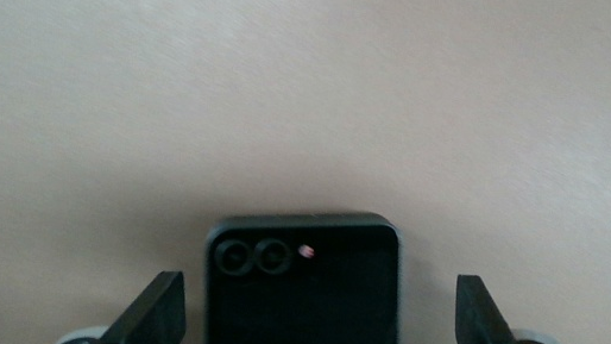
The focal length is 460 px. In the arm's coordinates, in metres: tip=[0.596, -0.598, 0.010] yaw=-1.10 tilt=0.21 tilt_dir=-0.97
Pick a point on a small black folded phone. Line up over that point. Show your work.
Small black folded phone: pixel (304, 308)
Where the gripper would land: (321, 284)
Gap right in the image ≈ -0.006 m
Gap up in the image ≈ -0.006 m
Image right, in the arm's axes = (cos(yaw), sin(yaw)) = (cos(-1.10), sin(-1.10)) = (0.454, -0.891)
Image up, in the arm's axes = (-sin(yaw), cos(yaw)) = (0.891, 0.454)
Move = gap right * image right + gap up * image up = -0.006 * (0.454, -0.891) + (-0.006) * (0.891, 0.454) = (-0.008, 0.003) m
Target = tip + move = (0.596, -0.598) + (-0.008, 0.003) = (0.588, -0.595) m
Distance to move = sqrt((-0.008)^2 + 0.003^2) = 0.009 m
Lined up to begin with (within 0.02 m)? 0.009 < 0.02, so yes
